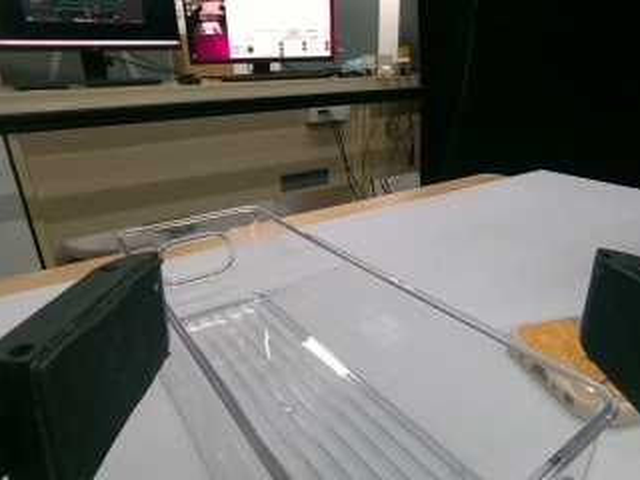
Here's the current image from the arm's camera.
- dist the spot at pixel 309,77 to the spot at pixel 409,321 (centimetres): 175
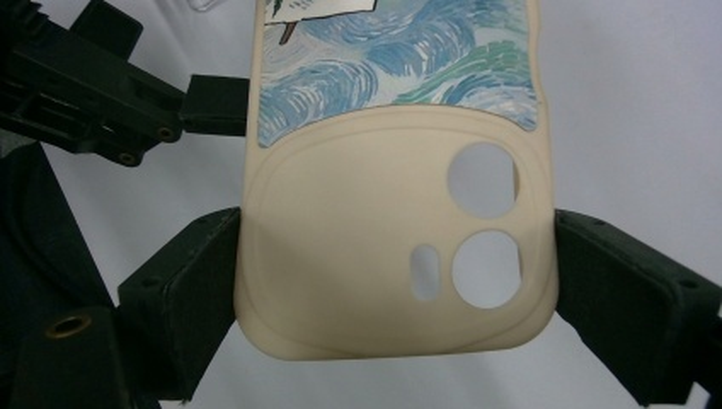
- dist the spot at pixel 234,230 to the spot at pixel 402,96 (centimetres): 5
